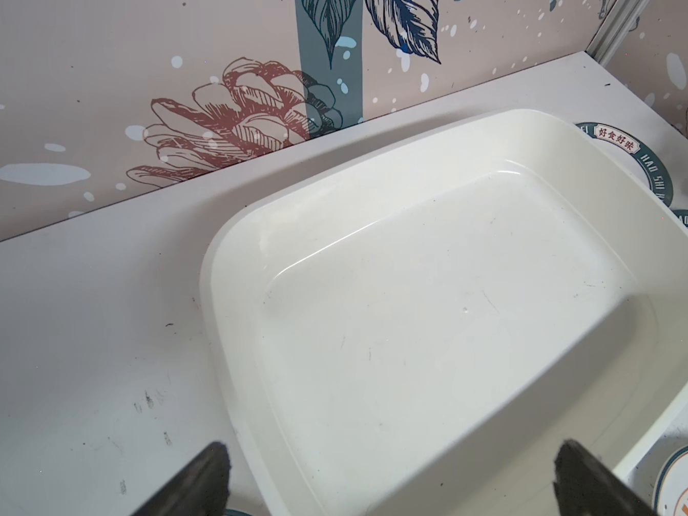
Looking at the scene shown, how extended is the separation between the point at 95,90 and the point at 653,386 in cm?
57.5

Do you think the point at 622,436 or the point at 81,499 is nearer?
the point at 622,436

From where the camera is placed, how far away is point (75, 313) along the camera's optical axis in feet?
1.205

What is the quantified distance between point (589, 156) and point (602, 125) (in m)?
0.213

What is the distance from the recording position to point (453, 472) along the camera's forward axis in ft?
0.981

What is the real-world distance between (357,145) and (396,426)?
34.1 centimetres

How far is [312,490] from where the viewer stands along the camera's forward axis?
29.2 cm

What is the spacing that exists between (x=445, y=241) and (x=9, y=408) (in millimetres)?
429

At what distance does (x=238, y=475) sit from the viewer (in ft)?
0.993

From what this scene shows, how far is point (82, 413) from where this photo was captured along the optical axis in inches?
12.84

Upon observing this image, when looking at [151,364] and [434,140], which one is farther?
[434,140]

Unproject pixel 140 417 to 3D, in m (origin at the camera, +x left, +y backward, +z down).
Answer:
(0.171, -0.324, 0.128)

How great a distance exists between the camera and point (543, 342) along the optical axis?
35.6cm

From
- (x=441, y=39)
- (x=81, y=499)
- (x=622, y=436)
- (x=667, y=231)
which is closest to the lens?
(x=622, y=436)

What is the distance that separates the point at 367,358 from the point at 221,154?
29.9 centimetres

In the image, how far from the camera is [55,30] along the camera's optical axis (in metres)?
0.309

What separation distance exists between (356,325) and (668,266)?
0.360 meters

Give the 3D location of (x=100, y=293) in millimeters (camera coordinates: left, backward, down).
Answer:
(235, -377, 33)

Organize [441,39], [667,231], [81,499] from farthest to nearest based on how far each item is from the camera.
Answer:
[441,39]
[667,231]
[81,499]

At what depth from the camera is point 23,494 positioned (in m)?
0.300

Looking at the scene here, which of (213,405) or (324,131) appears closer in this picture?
(213,405)

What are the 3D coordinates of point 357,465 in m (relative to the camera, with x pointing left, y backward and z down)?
(-0.014, -0.301, 0.168)

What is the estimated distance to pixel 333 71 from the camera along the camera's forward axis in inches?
17.72
